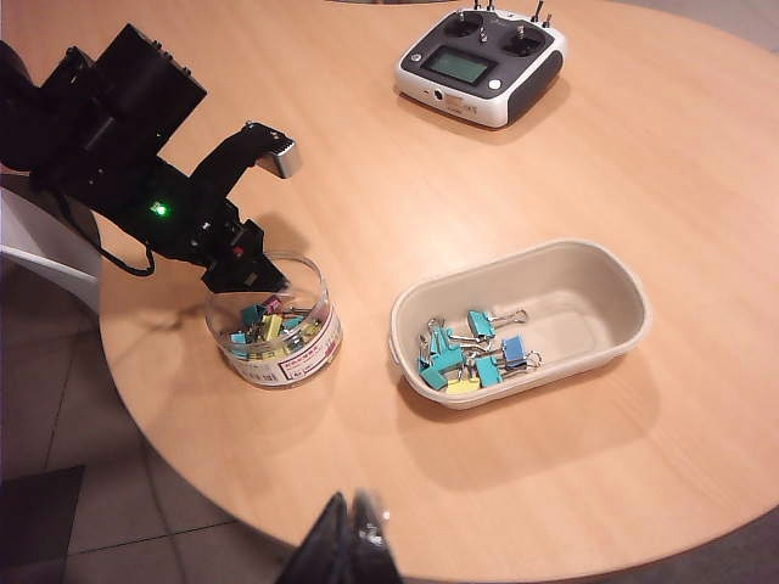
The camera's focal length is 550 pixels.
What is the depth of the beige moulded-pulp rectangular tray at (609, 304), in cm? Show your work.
Real span ≈ 19.1 cm
Opposite edges: (395, 361), (639, 285)
Span in the image = √((639 − 395)² + (361 − 285)²) = 256 px
Depth = focal length × real span / span in the image = 550 × 19.1 / 256 = 41.0 cm
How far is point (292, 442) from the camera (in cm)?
43.3
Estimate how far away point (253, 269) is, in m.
0.435
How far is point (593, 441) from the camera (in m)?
0.400
